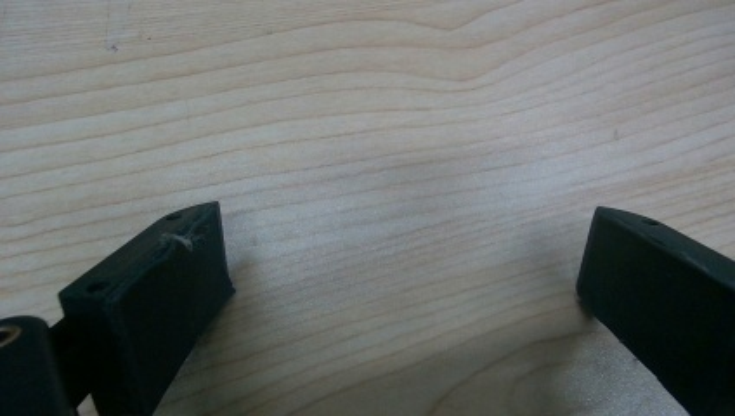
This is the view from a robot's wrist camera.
What distance separates the surface at (734, 217) from the surface at (68, 160)? Round it. Use a full sentence.
The 3D distance between the surface at (734, 217) and the surface at (68, 160) comes to 0.20 m.
What distance is the surface at (437, 214) from the camera at? Round it. Use a full sentence.
The camera depth at the surface at (437, 214) is 0.11 m.
What's the camera's distance to the surface at (222, 338)? Round it. Use a full sentence.
The camera is separated from the surface at (222, 338) by 0.09 m.
